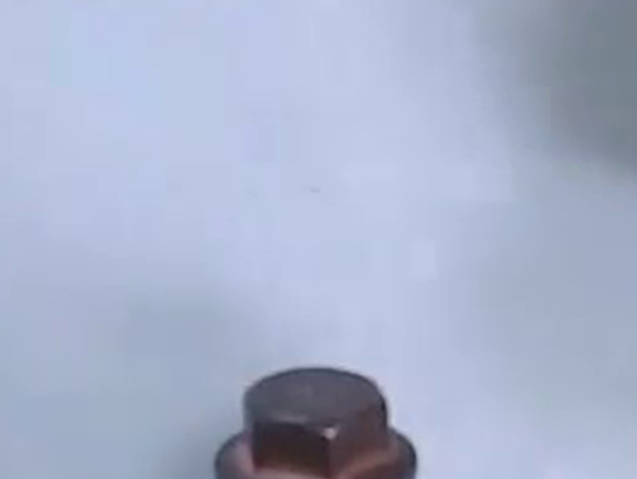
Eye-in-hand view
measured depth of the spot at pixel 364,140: 6.1 inches
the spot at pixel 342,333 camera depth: 6.1 inches
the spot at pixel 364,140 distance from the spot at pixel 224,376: 1.5 inches
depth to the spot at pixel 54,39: 6.3 inches
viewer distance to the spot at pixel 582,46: 5.9 inches
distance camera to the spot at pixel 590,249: 5.9 inches
